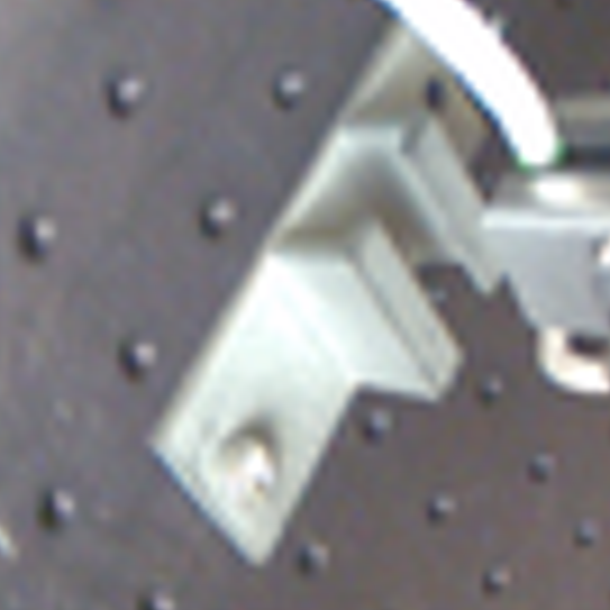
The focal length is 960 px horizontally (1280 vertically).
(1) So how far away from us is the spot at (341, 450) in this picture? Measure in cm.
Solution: 19.7 centimetres
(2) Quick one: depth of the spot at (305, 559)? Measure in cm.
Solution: 19.6 centimetres
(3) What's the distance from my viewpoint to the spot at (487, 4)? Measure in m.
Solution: 0.217 metres
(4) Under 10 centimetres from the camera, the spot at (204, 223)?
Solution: no
